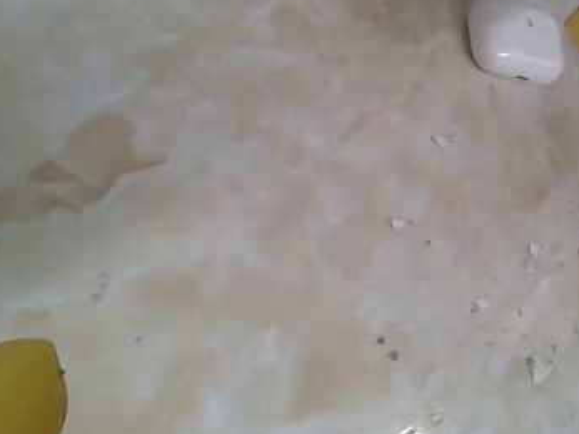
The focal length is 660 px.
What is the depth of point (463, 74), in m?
0.34
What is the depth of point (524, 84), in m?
0.36
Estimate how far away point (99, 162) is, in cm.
22.9
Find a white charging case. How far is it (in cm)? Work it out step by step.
Location: (518, 45)
Opposite edges: (506, 76), (524, 5)
Span in the image = sqrt((524 - 506)^2 + (76 - 5)^2) = 73 px
Actual span: about 4.0 cm
Distance = focal length * actual span / span in the image = 660 * 4.0 / 73 = 36.2 cm
